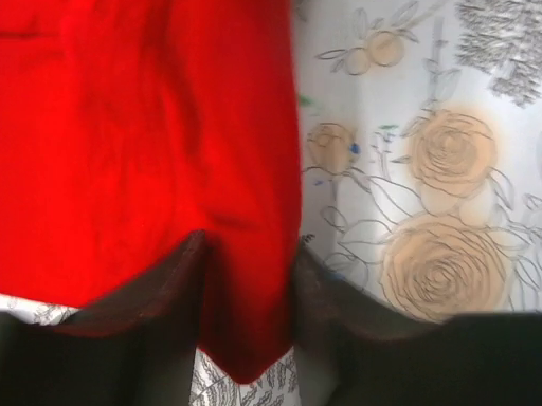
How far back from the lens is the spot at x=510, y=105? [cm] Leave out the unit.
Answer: 13.6
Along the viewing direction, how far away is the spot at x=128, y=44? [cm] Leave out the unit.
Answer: 15.9
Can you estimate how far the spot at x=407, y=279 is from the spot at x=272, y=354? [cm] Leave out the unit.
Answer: 5.3
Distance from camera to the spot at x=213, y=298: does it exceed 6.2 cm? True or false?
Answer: true
